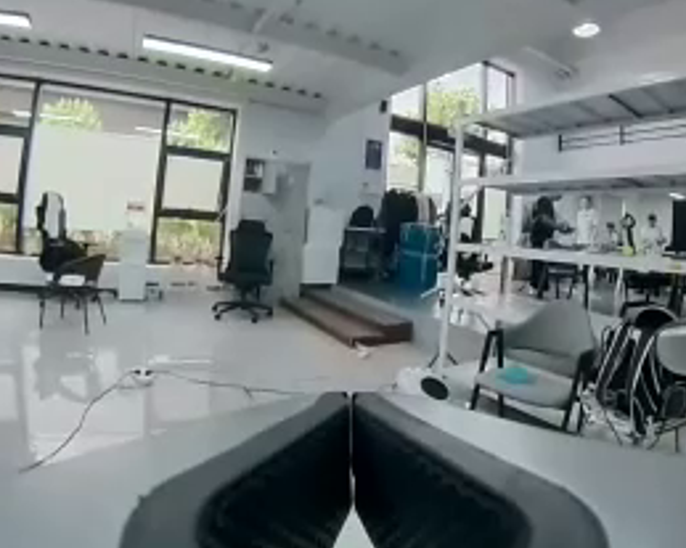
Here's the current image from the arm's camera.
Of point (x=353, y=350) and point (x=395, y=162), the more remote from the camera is point (x=395, y=162).
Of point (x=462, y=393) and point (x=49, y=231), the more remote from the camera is point (x=49, y=231).
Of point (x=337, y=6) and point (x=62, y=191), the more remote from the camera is point (x=62, y=191).
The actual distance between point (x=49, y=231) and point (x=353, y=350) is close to three hundred thirty-two centimetres.
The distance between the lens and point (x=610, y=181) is one hundred ninety-four centimetres.
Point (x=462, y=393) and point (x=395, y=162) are three hundred ninety-seven centimetres apart.
